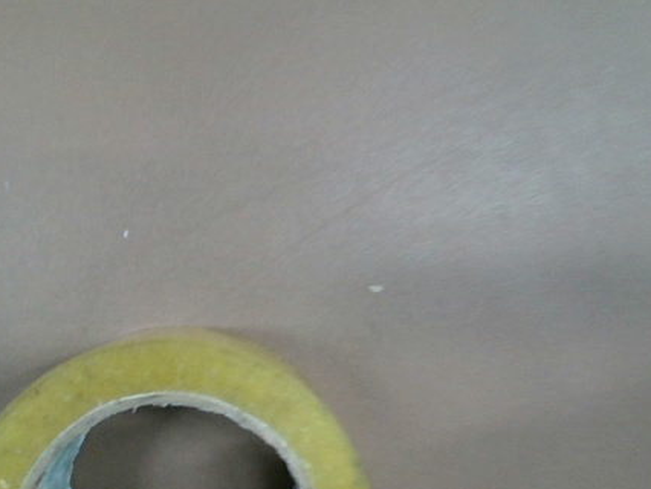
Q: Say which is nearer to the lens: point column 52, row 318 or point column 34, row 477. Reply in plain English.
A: Point column 34, row 477 is nearer.
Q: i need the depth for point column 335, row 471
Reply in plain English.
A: It's about 15.5 centimeters away.
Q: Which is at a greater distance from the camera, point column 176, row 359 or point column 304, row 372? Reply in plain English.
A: Point column 304, row 372 is farther.
